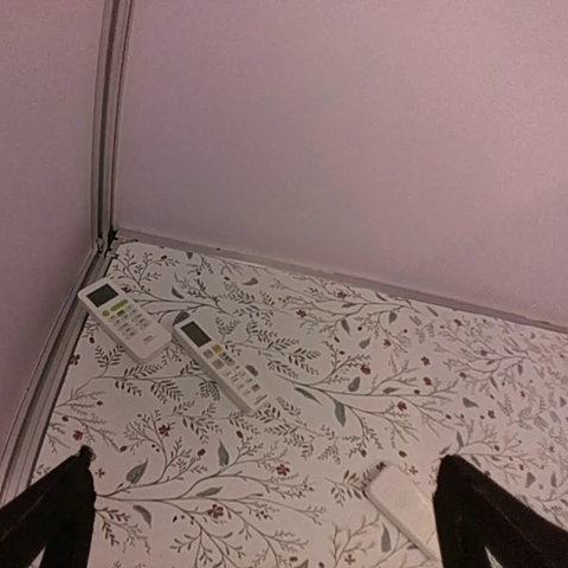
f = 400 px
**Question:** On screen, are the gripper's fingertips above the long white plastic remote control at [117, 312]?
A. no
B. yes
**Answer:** A.

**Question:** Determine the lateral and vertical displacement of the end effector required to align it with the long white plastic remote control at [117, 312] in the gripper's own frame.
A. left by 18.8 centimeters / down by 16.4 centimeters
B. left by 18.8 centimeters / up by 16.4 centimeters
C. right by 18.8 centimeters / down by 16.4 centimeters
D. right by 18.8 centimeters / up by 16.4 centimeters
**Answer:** A.

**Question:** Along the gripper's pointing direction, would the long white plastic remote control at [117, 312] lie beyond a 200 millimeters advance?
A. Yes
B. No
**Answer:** A.

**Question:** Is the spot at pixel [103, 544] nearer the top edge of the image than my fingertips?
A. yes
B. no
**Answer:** B.

